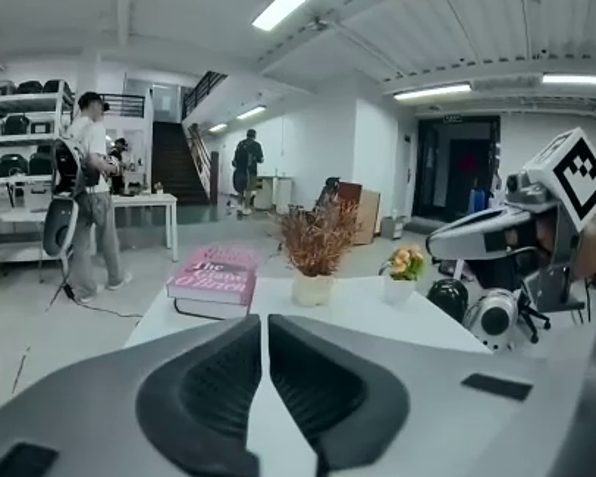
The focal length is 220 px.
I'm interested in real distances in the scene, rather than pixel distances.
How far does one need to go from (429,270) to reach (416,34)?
286.0cm

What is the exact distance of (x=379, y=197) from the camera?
3.680 metres

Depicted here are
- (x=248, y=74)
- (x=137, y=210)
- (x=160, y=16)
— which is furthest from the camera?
(x=137, y=210)

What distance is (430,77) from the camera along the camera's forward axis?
270.7cm

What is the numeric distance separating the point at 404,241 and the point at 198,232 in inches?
140.59

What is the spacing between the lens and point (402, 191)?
4.587 metres

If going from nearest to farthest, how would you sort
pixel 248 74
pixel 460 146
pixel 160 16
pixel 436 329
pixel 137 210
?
pixel 436 329, pixel 160 16, pixel 248 74, pixel 137 210, pixel 460 146

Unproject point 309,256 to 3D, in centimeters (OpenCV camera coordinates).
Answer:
(2.4, 3.8, 48.2)

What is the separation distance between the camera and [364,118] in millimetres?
3246

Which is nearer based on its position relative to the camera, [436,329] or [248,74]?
[436,329]

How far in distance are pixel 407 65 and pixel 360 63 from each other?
716 millimetres

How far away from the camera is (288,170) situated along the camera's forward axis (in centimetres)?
425.2

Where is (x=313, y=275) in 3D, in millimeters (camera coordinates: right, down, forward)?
(36, 85, 519)

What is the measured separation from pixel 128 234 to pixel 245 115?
370.2 cm

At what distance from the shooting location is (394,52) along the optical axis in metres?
2.301

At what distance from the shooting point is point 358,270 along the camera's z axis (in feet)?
8.738

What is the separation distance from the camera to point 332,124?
3.404 meters

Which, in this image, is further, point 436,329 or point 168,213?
point 168,213

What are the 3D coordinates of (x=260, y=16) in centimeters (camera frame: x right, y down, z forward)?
(-24.1, -184.4, 130.5)

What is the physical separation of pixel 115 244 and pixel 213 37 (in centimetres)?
272.0

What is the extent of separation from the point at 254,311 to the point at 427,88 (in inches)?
151.68

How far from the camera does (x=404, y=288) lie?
1.826 feet

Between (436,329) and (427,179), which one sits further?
(427,179)
